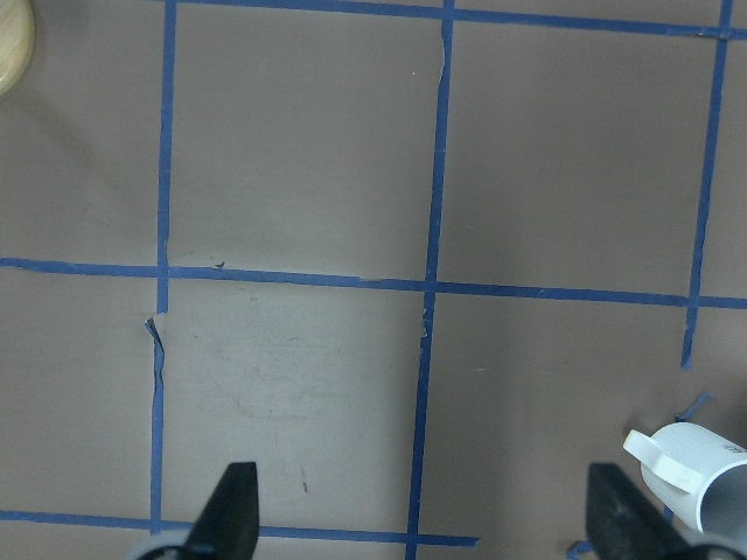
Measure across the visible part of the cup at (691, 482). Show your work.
Physical span: about 7.6 cm
Edge pixels: (676, 514), (715, 434)
Span in pixels = sqrt((715 - 676)^2 + (514 - 434)^2) = 89 px
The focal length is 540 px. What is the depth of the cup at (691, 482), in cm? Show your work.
Depth = focal length * physical span / span in pixels = 540 * 7.6 / 89 = 46.1 cm
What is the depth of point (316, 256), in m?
0.485
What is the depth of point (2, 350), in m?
0.488
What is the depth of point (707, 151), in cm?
48.1
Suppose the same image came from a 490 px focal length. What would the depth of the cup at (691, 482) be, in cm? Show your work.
Depth = focal length * physical span / span in pixels = 490 * 7.6 / 89 = 41.8 cm
